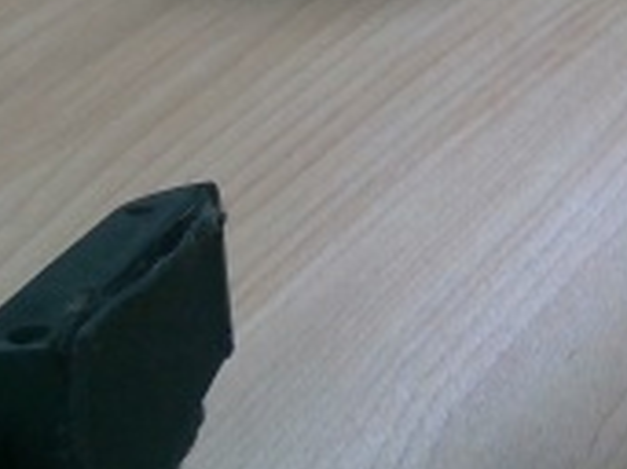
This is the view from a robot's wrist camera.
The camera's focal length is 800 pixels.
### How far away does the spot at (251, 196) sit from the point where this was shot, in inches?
Estimated at 7.2 in.

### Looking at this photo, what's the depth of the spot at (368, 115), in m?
It's 0.190 m away.

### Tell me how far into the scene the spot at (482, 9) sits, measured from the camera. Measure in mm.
Roughly 206 mm.

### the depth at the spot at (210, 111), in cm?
About 20.4 cm from the camera.

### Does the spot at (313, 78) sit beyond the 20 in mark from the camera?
no

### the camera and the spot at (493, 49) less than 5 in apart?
no

